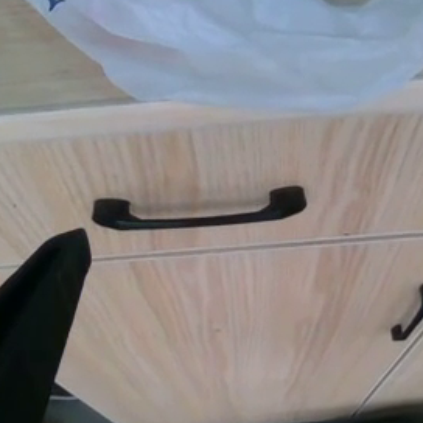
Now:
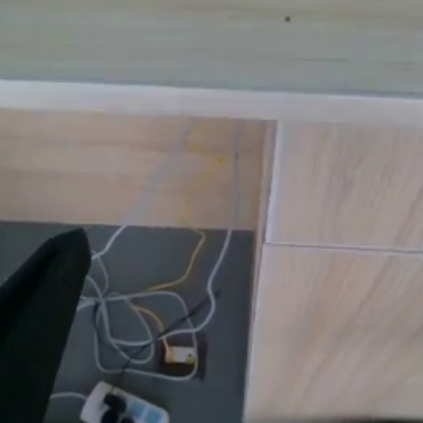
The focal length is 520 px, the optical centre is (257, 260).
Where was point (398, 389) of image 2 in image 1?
[230, 386]
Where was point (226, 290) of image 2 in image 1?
hidden
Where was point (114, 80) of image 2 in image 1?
out of view
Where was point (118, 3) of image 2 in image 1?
out of view
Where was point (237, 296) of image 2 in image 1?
hidden
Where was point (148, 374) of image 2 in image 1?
hidden
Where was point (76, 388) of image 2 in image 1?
out of view
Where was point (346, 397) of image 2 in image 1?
[190, 399]
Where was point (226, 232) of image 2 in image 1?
hidden
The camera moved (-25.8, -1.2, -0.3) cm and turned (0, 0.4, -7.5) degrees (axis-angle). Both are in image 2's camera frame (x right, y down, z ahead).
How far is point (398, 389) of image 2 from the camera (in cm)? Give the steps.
Same point in image 1: (230, 386)
Lens distortion: small
Corrected for the turn = (230, 386) rotated by (0, -0.4, 7.5) degrees = (210, 381)
Shift in x = 210 - 398 = -188 px
Pixels from centre = 210 - 257 = -47 px
Depth = (focal length * move right - pixels from centre * move ahead) / shift = (520 * (-25.8) - (-47) * (-0.3)) / (-188) = (-13416 - 14.1) / (-188) = -13430.1 / (-188) = 71.4 cm
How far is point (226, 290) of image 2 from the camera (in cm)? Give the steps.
Same point in image 1: hidden, so can't triangulate
Depth by eye ~ 111.8 cm
